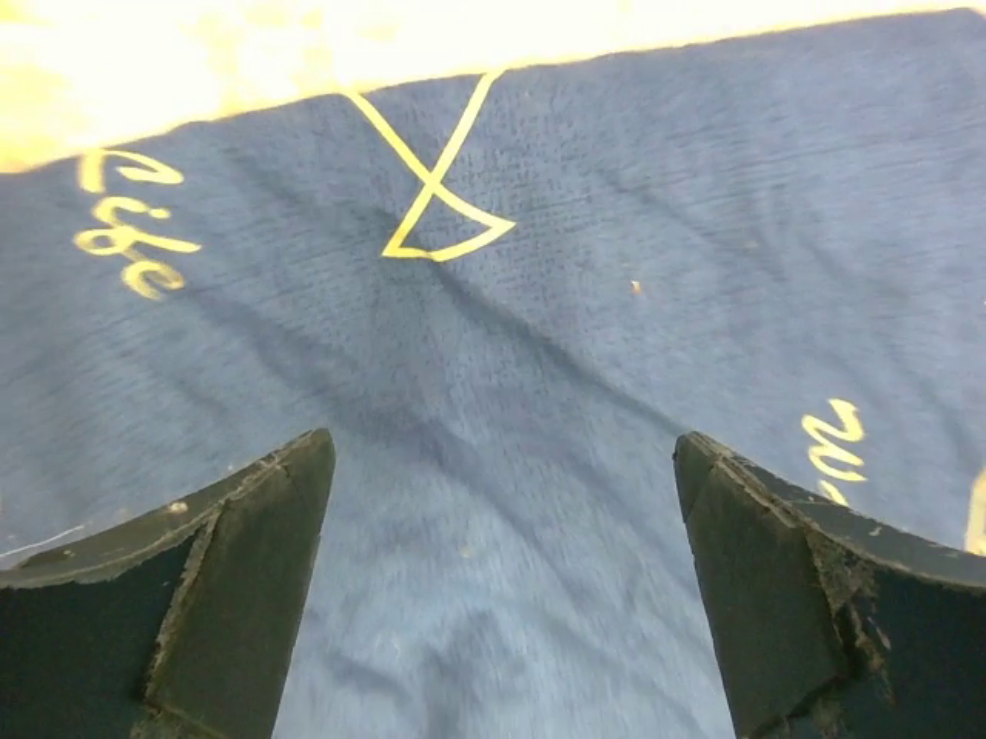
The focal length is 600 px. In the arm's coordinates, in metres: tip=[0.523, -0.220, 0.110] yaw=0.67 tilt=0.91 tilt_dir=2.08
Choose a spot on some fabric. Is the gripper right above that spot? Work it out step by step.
Fabric: pixel (512, 277)
Going straight down, the gripper lands at: (450, 426)
Offset right in the image ≈ 0.022 m
Offset up in the image ≈ 0.054 m
Image right, in the arm's axes = (cos(yaw), sin(yaw)) = (cos(0.67), sin(0.67)) = (0.784, 0.621)
Image up, in the arm's axes = (-sin(yaw), cos(yaw)) = (-0.621, 0.784)
Move = offset right * image right + offset up * image up = 0.022 * (0.784, 0.621) + 0.054 * (-0.621, 0.784) = (-0.016, 0.056) m
Goal = tip + move = (0.523, -0.220) + (-0.016, 0.056) = (0.507, -0.164) m
Length of the move = sqrt((-0.016)^2 + 0.056^2) = 0.058 m
Lined up (within 0.02 m)? 0.058 >= 0.02, so no
